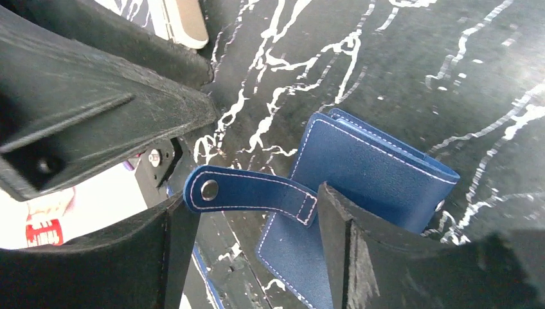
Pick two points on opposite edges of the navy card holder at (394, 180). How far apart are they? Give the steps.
Actual span ≈ 10.1 cm
Edges: (259, 258), (370, 125)
Span in pixels = √((370 − 259)² + (258 − 125)²) = 173 px
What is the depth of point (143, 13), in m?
0.32
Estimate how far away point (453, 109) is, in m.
0.13
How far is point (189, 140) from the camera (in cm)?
27.7
